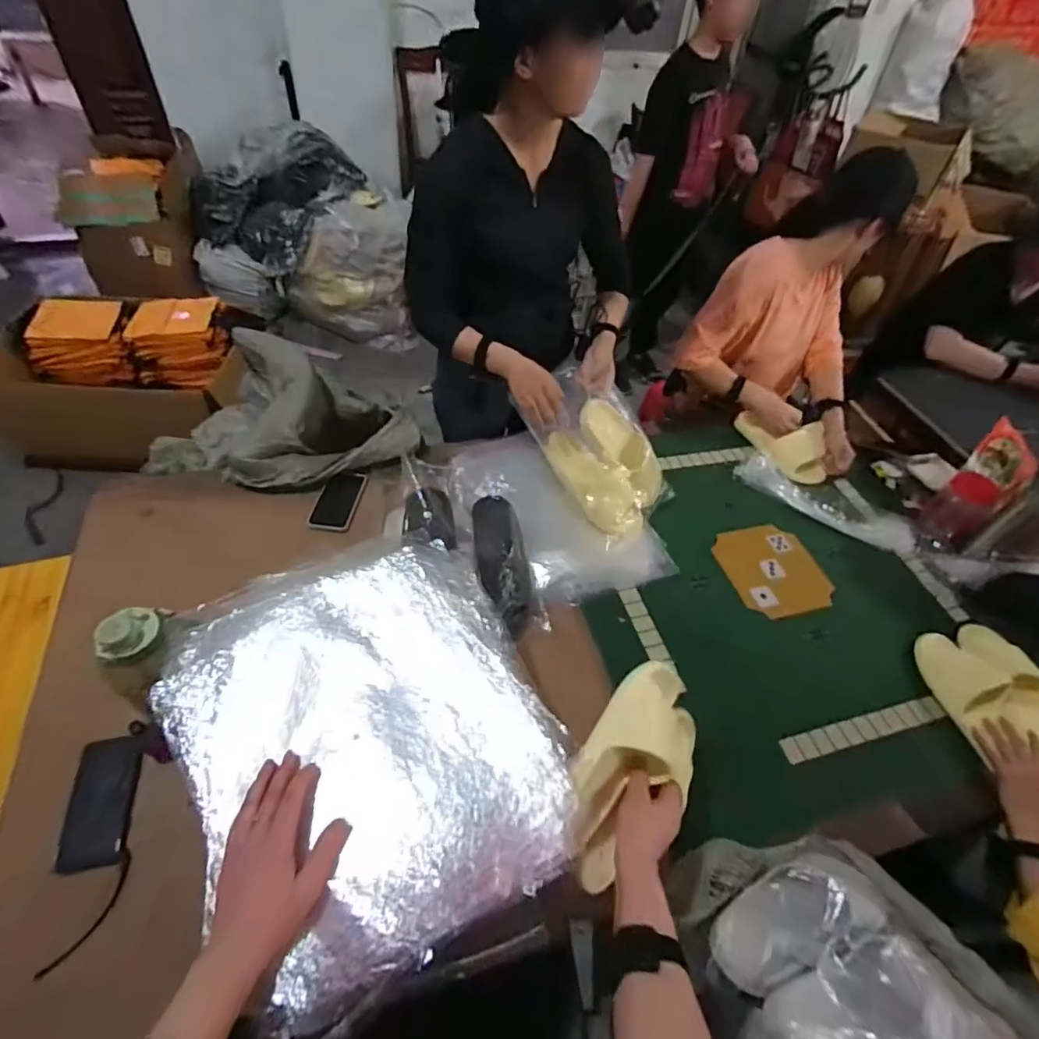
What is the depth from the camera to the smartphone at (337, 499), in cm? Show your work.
Edges: (350, 471), (326, 531)
True size across the line of sight: about 14.0 cm
Size in the image = sqrt((350 - 326)^2 + (531 - 471)^2) = 65 px
Focal length: about 540 px
Depth = focal length * true size / size in the image = 540 * 14.0 / 65 = 116.3 cm
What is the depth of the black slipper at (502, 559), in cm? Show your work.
Edges: (484, 497), (518, 638)
True size across the line of sight: about 27.1 cm
Size in the image = sqrt((518 - 484)^2 + (638 - 497)^2) = 145 px
Depth = focal length * true size / size in the image = 540 * 27.1 / 145 = 100.9 cm
